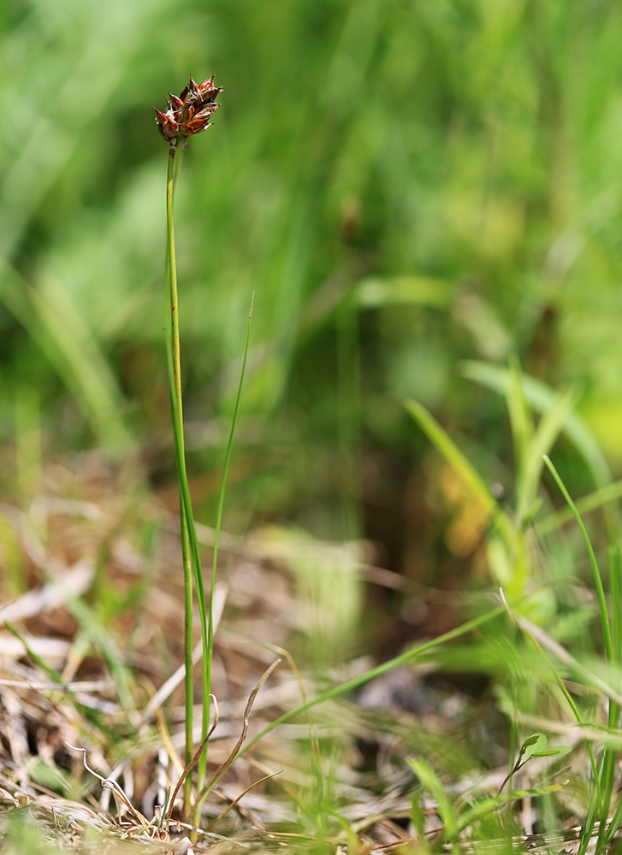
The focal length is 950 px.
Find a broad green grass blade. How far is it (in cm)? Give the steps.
Position in the image: (542, 405)
Endpoints: (466, 361), (610, 472)
Apparent size = sqrt((610 - 466)**2 + (472 - 361)**2) = 182 px
True size ~ 4.5 cm
Depth = focal length * true size / apparent size = 950 * 4.5 / 182 = 23.5 cm
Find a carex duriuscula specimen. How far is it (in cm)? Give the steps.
Position in the image: (174, 133)
Endpoints: (185, 87), (185, 810)
Apparent size = 810 - 87 = 723 px
True size ~ 11.1 cm
Depth = focal length * true size / apparent size = 950 * 11.1 / 723 = 14.6 cm
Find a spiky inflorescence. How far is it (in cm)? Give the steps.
Position in the image: (187, 112)
Endpoints: (164, 138), (213, 78)
Apparent size = sqrt((213 - 164)**2 + (138 - 78)**2) = 77 px
True size ~ 1.2 cm
Depth = focal length * true size / apparent size = 950 * 1.2 / 77 = 14.8 cm
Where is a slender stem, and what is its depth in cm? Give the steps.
Position in the image: (176, 418)
Endpoints: (171, 146), (186, 808)
Apparent size = sqrt((186 - 171)**2 + (808 - 146)**2) = 662 px
True size ~ 11.0 cm
Depth = focal length * true size / apparent size = 950 * 11.0 / 662 = 15.8 cm
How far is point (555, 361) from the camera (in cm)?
27.8
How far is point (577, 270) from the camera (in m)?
0.275
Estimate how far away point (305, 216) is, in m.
0.313
